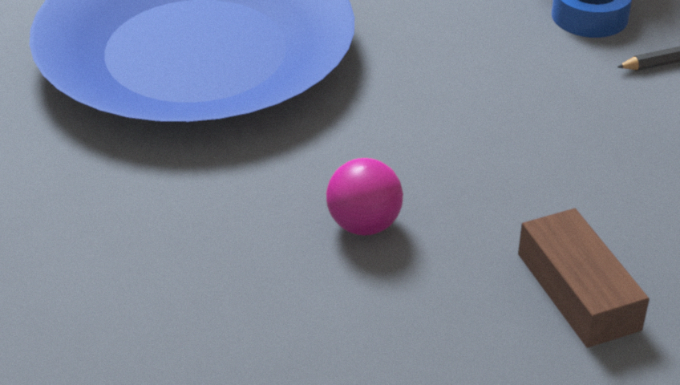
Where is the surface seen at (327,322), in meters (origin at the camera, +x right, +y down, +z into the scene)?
(-0.006, 0.063, 0.612)

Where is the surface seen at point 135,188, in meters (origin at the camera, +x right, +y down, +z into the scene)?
(-0.111, -0.002, 0.688)

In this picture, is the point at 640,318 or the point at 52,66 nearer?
the point at 640,318

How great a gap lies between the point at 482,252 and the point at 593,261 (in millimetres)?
63

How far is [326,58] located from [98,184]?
0.513 feet

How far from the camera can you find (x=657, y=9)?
825mm

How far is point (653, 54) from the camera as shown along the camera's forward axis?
769mm

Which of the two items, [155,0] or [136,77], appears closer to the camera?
[136,77]

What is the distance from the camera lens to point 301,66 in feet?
2.483

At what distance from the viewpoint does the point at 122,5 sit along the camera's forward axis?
2.670 feet

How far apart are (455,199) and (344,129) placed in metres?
0.086

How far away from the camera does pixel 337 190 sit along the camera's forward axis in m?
0.639

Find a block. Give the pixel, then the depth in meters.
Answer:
(582, 277), 0.603 meters

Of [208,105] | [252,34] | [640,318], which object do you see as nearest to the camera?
[640,318]

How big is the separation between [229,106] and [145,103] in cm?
5.1

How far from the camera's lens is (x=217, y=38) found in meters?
0.793

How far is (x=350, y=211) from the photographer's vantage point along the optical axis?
0.636m

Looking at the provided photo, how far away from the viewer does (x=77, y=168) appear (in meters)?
0.702
